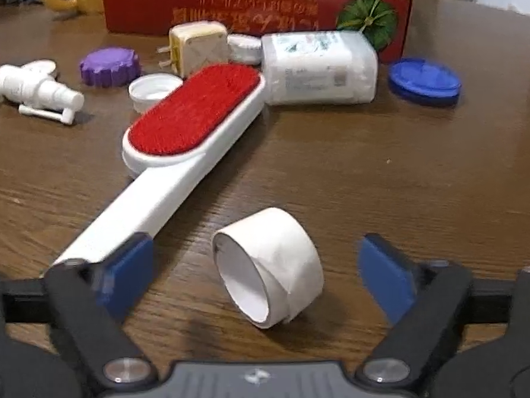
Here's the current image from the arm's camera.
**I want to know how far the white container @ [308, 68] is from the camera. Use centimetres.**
31.2 centimetres.

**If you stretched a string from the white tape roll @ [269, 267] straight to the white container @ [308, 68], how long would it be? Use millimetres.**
189 millimetres.

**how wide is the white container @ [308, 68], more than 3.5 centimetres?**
Yes.

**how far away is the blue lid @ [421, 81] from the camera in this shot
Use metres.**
0.348 metres.

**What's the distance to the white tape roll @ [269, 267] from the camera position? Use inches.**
5.9 inches.

